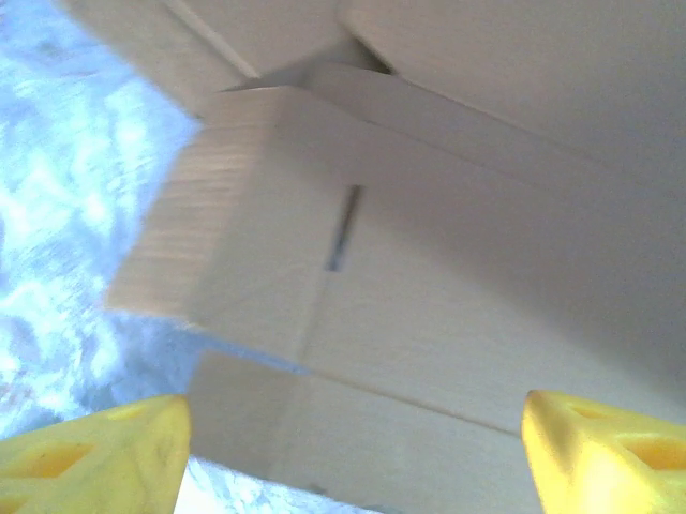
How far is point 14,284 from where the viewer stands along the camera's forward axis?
0.24 meters

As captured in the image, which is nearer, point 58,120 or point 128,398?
point 58,120

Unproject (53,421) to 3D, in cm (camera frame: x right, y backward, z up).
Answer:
(-17.8, -25.0, -9.9)

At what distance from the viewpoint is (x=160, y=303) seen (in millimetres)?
184

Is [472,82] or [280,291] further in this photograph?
[472,82]

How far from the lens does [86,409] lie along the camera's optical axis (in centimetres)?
25.7

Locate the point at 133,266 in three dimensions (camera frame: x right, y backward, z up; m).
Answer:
(-0.103, -0.201, -0.004)

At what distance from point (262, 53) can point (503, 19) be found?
18.5 cm

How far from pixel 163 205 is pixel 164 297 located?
0.06 metres

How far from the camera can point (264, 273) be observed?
192mm

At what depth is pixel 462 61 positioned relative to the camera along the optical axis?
31.8 cm

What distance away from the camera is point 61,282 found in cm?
24.7

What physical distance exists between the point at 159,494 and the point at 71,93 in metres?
0.25

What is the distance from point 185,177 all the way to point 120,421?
164mm

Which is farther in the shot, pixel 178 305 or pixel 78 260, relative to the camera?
pixel 78 260

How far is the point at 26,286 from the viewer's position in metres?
0.24

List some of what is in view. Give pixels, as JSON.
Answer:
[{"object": "cardboard panel", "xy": [429, 280]}]

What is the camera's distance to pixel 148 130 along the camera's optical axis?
0.851ft
